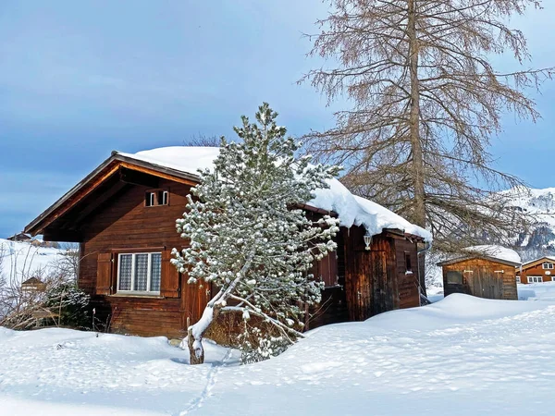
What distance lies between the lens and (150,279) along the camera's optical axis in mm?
10047

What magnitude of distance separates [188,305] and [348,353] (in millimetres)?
5020

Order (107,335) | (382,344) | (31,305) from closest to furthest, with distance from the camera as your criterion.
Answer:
(382,344) < (107,335) < (31,305)

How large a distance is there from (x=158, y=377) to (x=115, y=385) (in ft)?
1.62

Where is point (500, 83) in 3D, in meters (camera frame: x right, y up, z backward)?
(8.43, 4.69, -15.83)

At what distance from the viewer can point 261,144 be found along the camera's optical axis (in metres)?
6.37

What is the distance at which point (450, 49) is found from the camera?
16.6 meters

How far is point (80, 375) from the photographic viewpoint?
16.9 ft

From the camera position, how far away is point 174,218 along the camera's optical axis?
966cm

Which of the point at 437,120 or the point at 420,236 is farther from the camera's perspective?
the point at 437,120

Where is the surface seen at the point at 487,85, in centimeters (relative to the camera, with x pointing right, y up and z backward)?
(795, 465, -1591)

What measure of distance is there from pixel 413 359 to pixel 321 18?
15.7 metres

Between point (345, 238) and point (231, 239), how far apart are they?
5611 mm

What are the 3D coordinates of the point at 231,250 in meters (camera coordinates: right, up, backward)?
(-0.68, -0.64, -6.20)

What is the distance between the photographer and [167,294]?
30.8ft

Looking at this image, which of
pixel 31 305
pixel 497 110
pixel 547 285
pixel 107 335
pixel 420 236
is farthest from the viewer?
pixel 547 285

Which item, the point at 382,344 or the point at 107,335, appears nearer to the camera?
the point at 382,344

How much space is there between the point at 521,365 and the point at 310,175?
3.84 m

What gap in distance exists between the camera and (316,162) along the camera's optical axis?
17.5 meters

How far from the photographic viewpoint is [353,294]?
11211 millimetres

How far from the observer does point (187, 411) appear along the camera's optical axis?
3738 millimetres

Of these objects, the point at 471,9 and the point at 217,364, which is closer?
the point at 217,364

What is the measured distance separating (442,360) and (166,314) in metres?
6.67
